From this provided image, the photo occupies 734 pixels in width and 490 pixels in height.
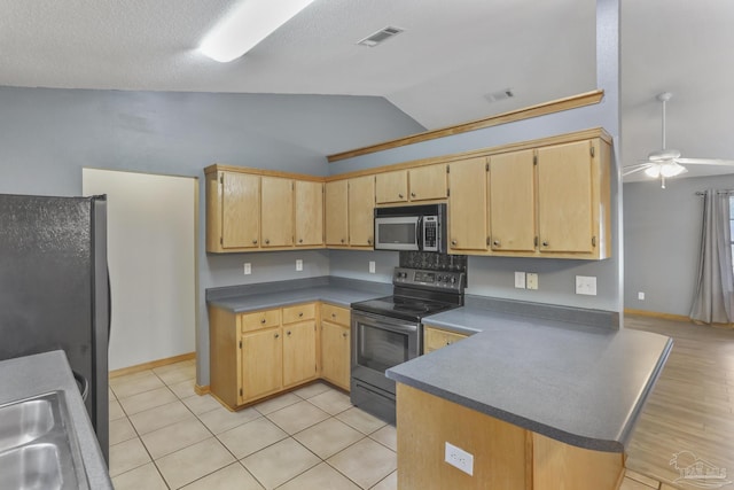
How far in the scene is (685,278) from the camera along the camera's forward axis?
6664mm

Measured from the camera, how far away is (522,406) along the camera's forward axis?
4.27 ft

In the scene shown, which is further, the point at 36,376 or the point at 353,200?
the point at 353,200

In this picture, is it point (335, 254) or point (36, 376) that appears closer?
point (36, 376)

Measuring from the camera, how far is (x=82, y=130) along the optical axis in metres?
2.86

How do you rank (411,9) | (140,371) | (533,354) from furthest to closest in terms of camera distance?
1. (140,371)
2. (411,9)
3. (533,354)

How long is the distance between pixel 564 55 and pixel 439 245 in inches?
83.7

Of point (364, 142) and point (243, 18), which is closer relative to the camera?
point (243, 18)

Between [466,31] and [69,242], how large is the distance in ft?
9.53

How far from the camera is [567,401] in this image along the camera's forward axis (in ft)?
4.42

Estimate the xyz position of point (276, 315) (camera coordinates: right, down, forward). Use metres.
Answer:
(-0.81, 0.63, 3.37)

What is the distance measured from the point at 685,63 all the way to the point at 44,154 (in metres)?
5.38

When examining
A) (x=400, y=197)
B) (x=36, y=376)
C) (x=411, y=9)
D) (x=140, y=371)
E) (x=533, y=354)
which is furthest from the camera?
(x=140, y=371)

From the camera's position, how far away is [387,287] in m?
3.81

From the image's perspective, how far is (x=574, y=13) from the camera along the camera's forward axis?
2732 mm

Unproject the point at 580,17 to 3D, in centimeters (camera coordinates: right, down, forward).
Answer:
(160, -170, 279)

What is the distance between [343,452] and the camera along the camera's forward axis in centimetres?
258

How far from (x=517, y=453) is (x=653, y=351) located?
3.65 ft

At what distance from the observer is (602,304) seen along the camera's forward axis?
8.02 ft

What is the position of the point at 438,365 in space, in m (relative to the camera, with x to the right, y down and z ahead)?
(0.33, 0.55, 1.71)

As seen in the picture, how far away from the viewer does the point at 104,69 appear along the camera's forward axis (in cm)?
243

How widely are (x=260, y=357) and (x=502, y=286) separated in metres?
2.13

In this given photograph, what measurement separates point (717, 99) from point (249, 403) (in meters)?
5.73
